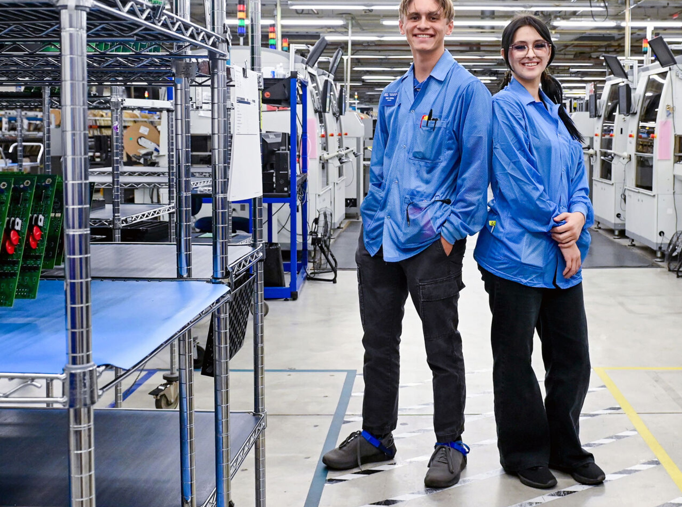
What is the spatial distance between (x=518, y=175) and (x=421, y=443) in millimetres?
1377

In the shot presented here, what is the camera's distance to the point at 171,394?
3781 millimetres

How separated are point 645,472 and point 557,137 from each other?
143cm

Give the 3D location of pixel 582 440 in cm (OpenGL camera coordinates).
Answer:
(109, -84, -364)

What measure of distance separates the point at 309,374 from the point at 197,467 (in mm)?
2588

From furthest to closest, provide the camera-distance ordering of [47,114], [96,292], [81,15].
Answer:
[47,114], [96,292], [81,15]

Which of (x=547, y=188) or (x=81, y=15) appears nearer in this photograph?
(x=81, y=15)

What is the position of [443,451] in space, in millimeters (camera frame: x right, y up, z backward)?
(404, -784, -3158)

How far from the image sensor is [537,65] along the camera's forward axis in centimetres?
290

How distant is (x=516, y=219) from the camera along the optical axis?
287cm

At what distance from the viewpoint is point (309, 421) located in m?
3.82

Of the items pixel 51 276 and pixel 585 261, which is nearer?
pixel 51 276

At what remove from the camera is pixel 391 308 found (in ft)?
10.1

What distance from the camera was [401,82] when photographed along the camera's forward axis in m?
3.06

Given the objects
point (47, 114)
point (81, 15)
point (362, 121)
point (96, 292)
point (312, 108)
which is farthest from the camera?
point (362, 121)

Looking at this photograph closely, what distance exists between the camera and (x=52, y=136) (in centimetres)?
655

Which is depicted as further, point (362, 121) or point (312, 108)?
point (362, 121)

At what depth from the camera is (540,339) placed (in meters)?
3.16

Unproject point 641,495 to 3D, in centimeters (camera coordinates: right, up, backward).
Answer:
(114, -92, -307)

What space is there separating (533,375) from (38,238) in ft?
6.55

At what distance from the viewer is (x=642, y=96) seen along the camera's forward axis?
8983 millimetres

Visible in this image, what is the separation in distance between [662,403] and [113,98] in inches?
143

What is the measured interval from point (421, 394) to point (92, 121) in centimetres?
1060
